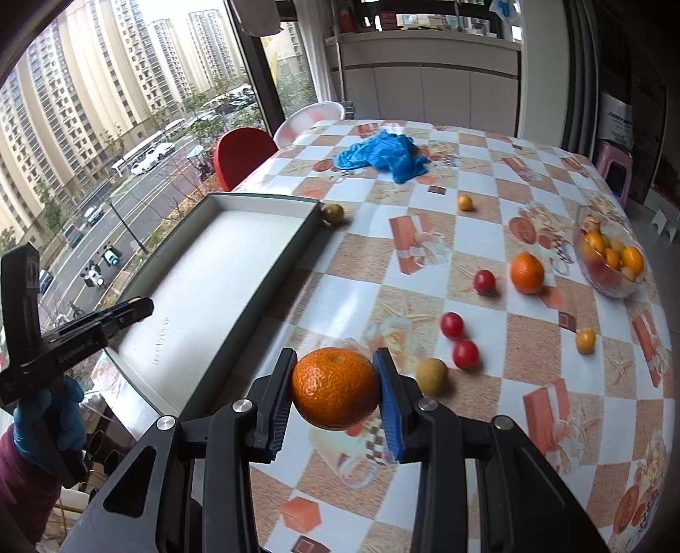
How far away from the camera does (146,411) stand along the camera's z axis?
205 mm

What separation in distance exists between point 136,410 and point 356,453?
241 millimetres

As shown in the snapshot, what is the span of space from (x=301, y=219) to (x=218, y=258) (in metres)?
0.122

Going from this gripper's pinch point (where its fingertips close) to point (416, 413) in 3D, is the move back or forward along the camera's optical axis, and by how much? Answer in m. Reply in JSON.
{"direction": "back", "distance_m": 0.055}

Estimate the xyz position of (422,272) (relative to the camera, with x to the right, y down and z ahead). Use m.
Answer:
(0.089, -0.018, 0.252)

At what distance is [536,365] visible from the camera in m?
0.168

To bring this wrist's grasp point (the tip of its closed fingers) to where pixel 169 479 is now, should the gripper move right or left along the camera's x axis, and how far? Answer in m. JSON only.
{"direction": "left", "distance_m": 0.043}

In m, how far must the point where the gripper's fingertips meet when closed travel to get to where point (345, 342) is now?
0.094

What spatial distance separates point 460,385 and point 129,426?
33.6 centimetres

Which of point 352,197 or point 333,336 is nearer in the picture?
point 333,336

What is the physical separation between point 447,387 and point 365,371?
0.121 metres

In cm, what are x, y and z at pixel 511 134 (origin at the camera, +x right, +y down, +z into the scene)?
(106.0, -93.1, 107.5)

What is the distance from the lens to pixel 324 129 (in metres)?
0.562

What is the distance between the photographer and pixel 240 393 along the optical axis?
0.210m

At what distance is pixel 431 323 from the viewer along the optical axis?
0.713 ft

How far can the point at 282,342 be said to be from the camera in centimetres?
23.5

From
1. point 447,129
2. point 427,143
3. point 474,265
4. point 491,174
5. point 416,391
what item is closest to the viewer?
point 416,391

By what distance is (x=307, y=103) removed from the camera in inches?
56.43

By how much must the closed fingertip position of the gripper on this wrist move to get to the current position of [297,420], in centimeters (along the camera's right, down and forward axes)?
(-2.9, 6.6, 5.9)

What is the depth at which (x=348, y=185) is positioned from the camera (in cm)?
37.7

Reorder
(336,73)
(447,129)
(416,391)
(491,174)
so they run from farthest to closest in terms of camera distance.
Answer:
1. (336,73)
2. (447,129)
3. (491,174)
4. (416,391)

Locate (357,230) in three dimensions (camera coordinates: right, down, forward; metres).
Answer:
(0.029, -0.072, 0.308)

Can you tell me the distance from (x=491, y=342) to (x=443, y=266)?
94mm

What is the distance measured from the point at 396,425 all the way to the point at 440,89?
1667 mm

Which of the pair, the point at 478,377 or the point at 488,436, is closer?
the point at 488,436

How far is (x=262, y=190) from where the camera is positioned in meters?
0.415

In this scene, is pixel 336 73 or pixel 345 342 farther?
pixel 336 73
